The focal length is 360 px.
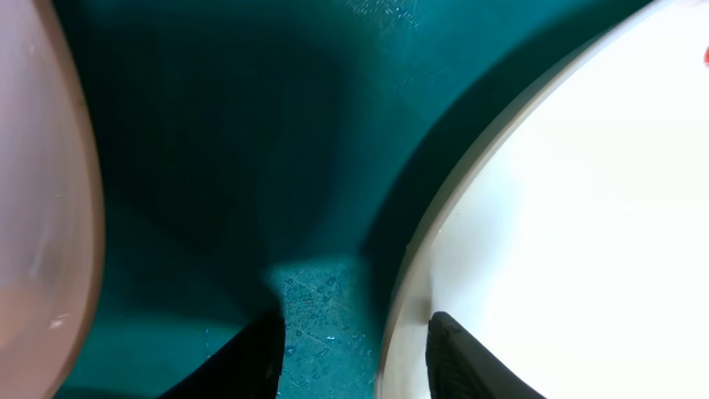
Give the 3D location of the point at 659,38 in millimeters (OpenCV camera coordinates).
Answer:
(69, -37, 81)

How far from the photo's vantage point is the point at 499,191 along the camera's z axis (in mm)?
87

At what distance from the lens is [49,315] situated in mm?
79

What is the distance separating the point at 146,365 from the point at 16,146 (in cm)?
6.2

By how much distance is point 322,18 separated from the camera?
0.236ft

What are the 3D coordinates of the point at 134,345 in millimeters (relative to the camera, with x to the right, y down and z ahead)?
(-58, 38, 93)

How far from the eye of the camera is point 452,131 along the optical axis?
0.267 feet

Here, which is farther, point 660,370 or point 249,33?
point 660,370

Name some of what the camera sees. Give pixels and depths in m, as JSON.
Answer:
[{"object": "white plate", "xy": [576, 222], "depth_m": 0.096}]

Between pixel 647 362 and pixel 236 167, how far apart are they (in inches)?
5.89

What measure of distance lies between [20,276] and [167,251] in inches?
1.11

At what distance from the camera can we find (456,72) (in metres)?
0.077

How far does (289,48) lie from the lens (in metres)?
0.073

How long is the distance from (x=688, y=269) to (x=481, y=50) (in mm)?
100

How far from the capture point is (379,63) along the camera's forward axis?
7.5 centimetres

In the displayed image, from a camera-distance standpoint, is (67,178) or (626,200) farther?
(626,200)

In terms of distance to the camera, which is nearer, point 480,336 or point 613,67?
point 613,67

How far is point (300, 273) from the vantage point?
91 mm
